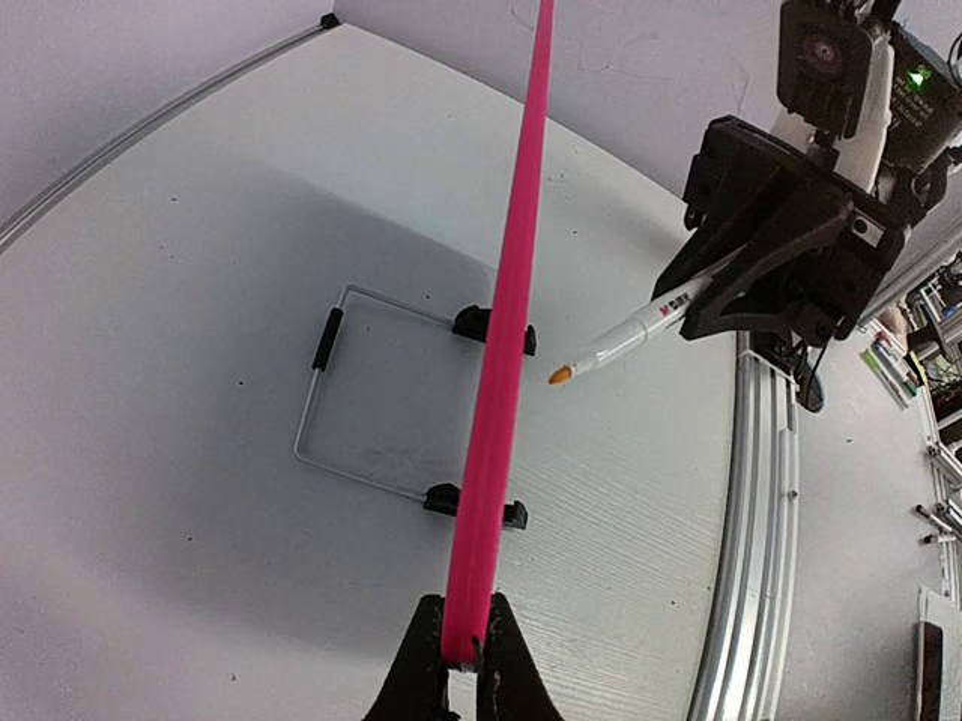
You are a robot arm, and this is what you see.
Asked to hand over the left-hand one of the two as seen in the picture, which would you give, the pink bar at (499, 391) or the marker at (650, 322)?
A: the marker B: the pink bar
B: the pink bar
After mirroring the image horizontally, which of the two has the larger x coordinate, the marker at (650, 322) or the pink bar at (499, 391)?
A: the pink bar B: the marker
A: the pink bar
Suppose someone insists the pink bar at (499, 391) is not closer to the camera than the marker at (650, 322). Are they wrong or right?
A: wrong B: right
A: wrong
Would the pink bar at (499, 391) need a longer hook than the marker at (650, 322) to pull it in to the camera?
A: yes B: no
B: no
